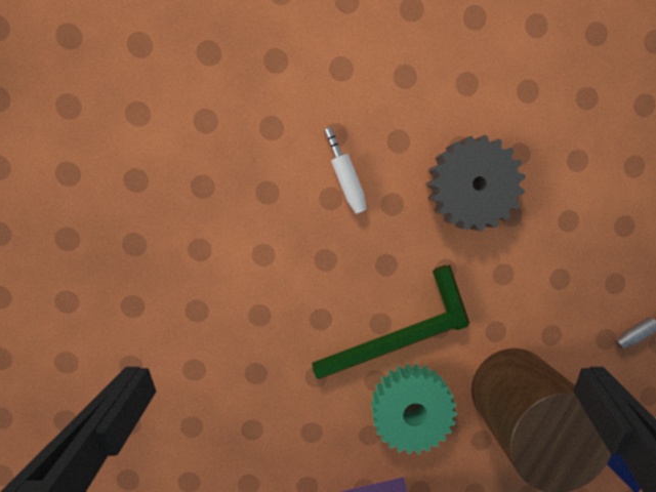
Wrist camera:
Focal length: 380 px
Between the surface at x=122, y=485 and the plug located at x=346, y=175, the one that comes first in depth is the plug located at x=346, y=175.
The distance from the camera to the hex key located at x=405, y=334 is 0.180 metres.
A straight line from the plug located at x=346, y=175 to the surface at x=330, y=155 would be 0.015 metres long.
In this photo, of the gear located at x=418, y=421 and the cylinder located at x=538, y=421, the more distant one is the gear.
The range from the camera to the surface at x=330, y=155 is 0.179 metres.
The camera sees the surface at x=181, y=434 at a depth of 0.198 metres.
The real-world distance between the hex key located at x=405, y=334 and the surface at x=240, y=55 is approximately 0.148 metres.
